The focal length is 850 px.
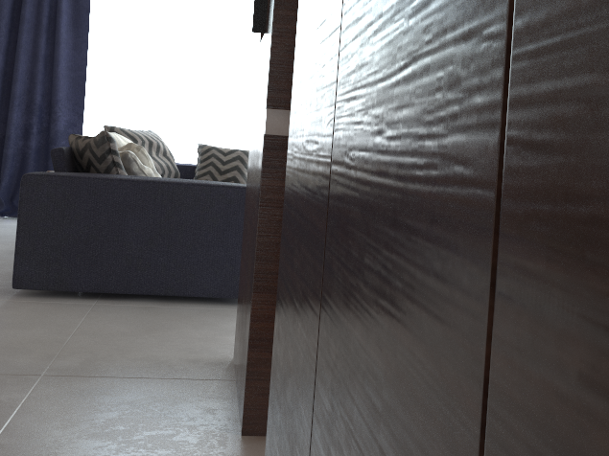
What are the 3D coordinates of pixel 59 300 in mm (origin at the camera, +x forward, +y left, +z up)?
(3516, 975, -282)

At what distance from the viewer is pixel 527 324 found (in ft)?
1.02

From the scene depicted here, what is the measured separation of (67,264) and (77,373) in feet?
3.69

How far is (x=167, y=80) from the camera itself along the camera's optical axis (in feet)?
22.2

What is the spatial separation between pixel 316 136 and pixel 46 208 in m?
2.74

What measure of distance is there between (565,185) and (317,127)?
2.28ft

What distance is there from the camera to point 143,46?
22.0 ft

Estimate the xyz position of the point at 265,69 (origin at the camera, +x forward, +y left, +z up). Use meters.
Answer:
(2.12, 0.10, 0.40)

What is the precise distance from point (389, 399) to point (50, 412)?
69.6 inches

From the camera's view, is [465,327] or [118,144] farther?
[118,144]

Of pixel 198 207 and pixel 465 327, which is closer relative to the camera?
pixel 465 327

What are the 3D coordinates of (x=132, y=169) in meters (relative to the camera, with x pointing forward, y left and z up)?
(3.87, 0.77, 0.27)

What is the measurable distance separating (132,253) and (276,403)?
7.92 ft

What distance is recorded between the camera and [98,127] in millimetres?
6769

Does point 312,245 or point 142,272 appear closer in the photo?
point 312,245

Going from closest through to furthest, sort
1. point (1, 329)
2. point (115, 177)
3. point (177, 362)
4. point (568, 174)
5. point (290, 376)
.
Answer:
point (568, 174), point (290, 376), point (177, 362), point (1, 329), point (115, 177)

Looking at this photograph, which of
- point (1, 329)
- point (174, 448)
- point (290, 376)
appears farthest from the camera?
point (1, 329)

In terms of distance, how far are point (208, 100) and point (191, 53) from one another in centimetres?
40

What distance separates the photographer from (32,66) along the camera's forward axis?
659cm

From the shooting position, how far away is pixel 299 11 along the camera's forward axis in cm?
128

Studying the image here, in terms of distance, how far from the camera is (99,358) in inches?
104

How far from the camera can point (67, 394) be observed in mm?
2284

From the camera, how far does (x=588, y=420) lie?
0.26m
